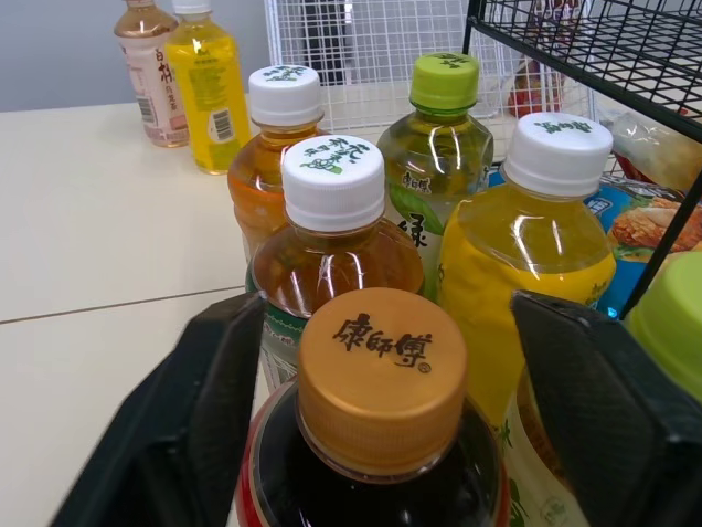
[INFO] lens-to-point (471, 221) distance: 15.3 cm
[INFO] Euclidean distance point (573, 214) to point (410, 326): 8.7 cm
[INFO] point (551, 264) camera distance: 13.7 cm
[INFO] 3D dist point (551, 264) to point (471, 221): 3.0 cm
[INFO] point (573, 214) depth from viewpoint: 14.0 cm
